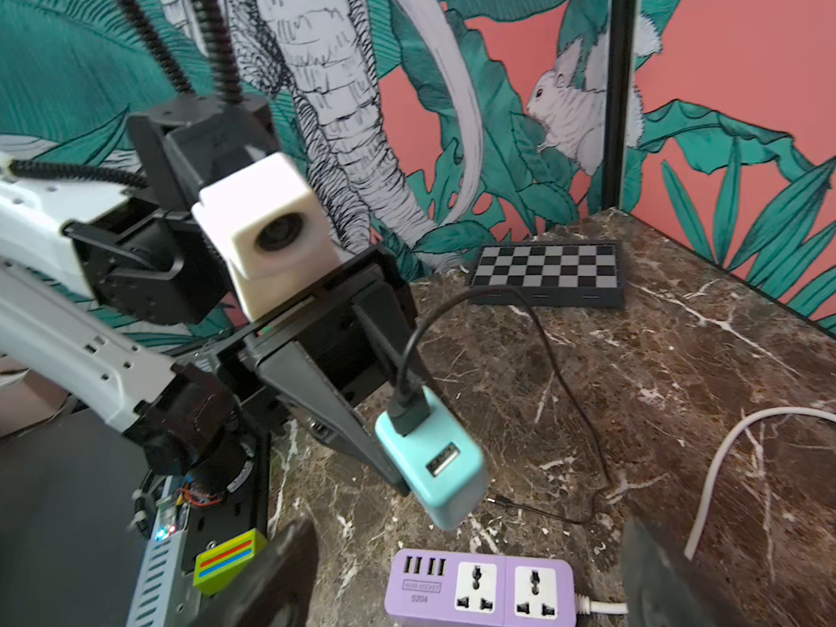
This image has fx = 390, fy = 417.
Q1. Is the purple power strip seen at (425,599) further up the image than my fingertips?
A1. nope

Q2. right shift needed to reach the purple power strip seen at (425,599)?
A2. nope

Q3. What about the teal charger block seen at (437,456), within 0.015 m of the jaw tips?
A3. nope

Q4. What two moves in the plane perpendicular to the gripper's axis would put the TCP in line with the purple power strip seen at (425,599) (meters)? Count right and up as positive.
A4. (-0.035, -0.259)

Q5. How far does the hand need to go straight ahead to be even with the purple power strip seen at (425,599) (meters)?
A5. 0.130

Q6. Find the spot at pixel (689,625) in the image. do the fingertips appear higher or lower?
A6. higher

